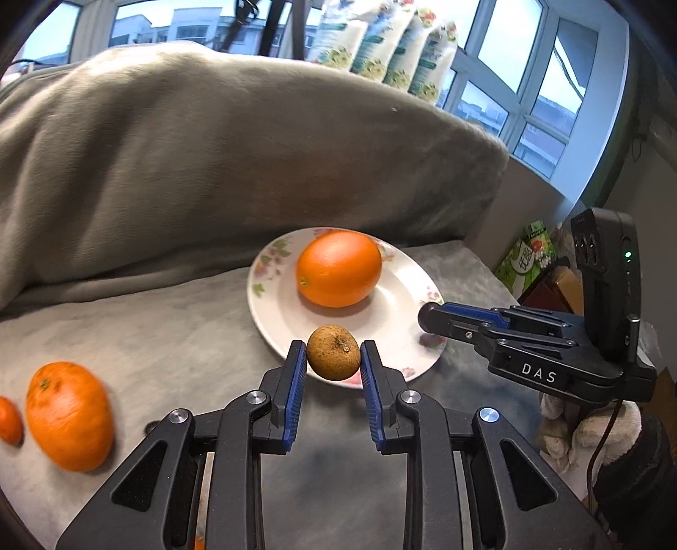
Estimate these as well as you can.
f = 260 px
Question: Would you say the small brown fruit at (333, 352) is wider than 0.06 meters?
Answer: no

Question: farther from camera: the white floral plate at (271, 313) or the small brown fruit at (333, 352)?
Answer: white floral plate

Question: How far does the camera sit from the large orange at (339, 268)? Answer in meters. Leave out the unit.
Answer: 0.197

